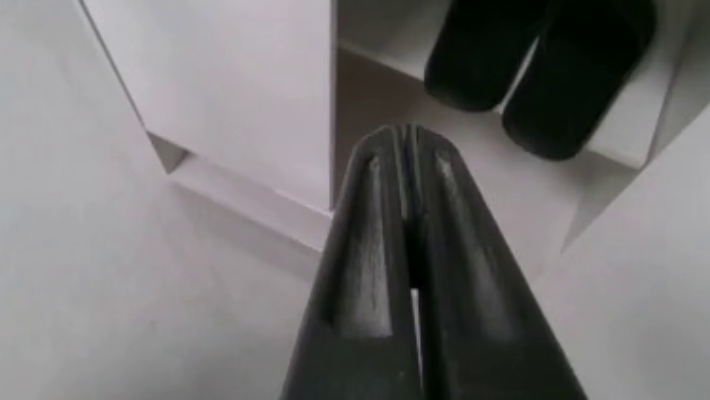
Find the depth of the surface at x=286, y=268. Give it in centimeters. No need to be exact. 89 cm
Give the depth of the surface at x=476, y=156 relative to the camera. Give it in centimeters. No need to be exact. 80 cm
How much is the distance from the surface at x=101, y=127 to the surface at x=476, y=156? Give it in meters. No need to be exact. 0.60 m
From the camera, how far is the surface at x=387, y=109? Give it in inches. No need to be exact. 33 in
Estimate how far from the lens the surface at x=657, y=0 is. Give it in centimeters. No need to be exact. 57 cm
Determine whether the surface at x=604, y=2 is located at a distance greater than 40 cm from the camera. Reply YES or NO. YES
